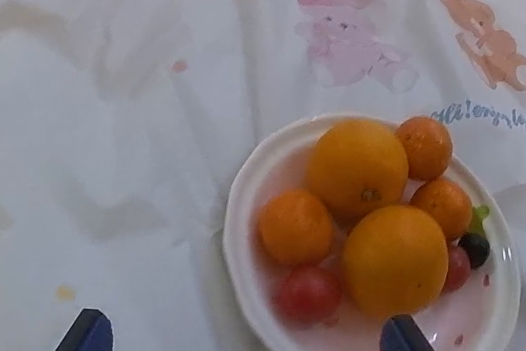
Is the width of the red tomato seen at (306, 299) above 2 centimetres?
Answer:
Yep.
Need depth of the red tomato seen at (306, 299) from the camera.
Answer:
Roughly 21.8 centimetres.
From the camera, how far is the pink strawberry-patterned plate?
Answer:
Roughly 24.2 centimetres.
